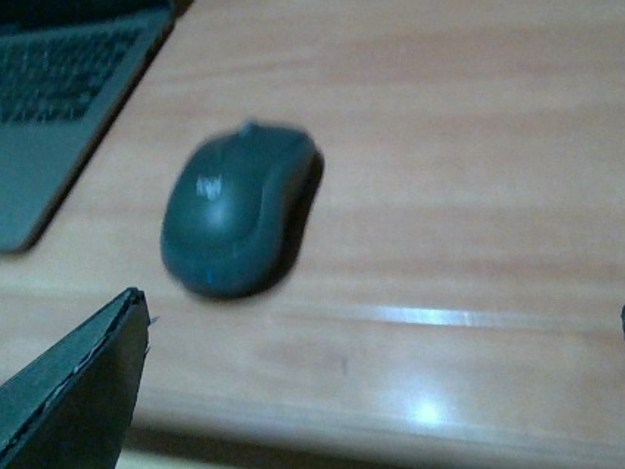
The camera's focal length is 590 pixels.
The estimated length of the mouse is eight centimetres.
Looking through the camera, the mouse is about twenty-four centimetres away.
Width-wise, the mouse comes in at five centimetres.
